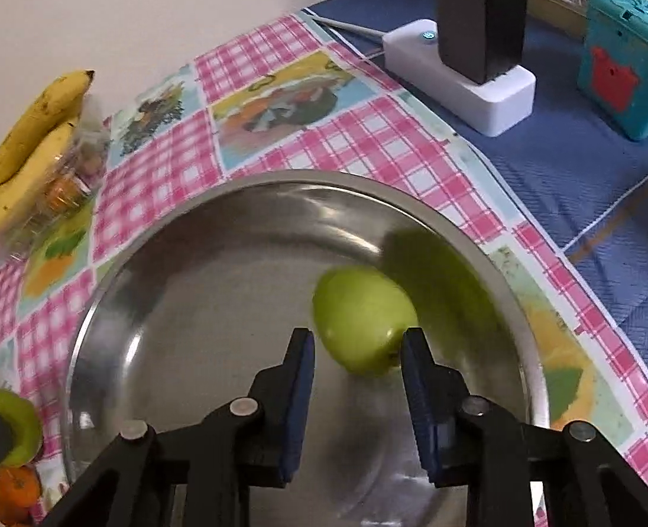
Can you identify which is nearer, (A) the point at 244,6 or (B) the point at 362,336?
(B) the point at 362,336

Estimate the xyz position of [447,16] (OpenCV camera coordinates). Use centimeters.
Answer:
(6.8, -14.1, 16.4)

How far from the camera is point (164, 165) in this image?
26.5cm

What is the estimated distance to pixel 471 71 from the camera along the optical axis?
0.595 feet

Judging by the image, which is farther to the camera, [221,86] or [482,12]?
[221,86]

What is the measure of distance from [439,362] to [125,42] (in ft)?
1.45

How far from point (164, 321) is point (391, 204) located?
0.14 m

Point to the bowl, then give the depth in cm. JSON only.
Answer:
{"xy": [237, 193], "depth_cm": 18.5}

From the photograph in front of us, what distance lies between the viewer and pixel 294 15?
1.113ft

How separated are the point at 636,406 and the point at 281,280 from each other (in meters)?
0.19

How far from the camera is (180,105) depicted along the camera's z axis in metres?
0.32

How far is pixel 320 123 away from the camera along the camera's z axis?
226 mm

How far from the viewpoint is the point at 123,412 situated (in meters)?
0.17

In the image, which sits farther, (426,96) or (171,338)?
(426,96)

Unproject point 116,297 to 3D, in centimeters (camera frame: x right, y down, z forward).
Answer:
(-12.2, 2.1, 18.7)

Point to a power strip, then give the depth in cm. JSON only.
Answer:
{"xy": [476, 104], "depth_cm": 18.9}

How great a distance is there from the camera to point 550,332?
5.46 inches

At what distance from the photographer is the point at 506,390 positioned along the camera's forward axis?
4.55 inches

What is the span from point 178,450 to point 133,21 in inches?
16.97
